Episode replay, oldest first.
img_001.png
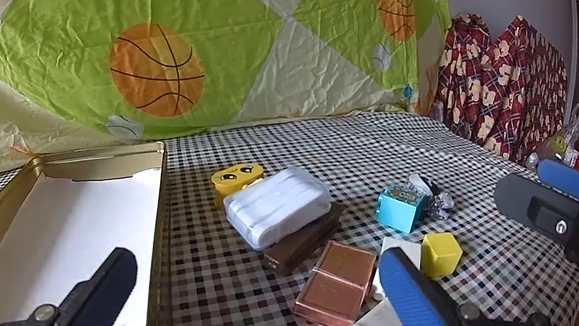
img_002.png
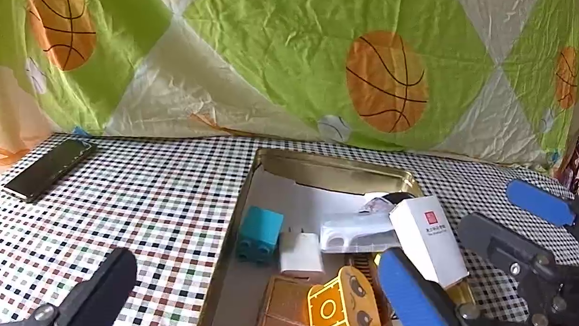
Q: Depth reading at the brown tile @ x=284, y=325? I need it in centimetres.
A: Roughly 17.4 centimeters.
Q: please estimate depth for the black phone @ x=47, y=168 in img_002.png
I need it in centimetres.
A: I'd say 34.1 centimeters.
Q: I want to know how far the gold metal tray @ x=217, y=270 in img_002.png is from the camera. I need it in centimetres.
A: 19.8 centimeters, roughly.
